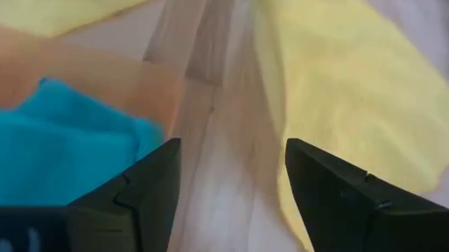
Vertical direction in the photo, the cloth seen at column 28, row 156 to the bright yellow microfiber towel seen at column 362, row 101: up.
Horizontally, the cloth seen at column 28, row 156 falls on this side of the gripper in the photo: left
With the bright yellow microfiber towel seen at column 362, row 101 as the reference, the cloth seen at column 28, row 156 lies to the left in the picture.
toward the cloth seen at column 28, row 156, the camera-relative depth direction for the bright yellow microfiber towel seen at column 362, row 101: closer
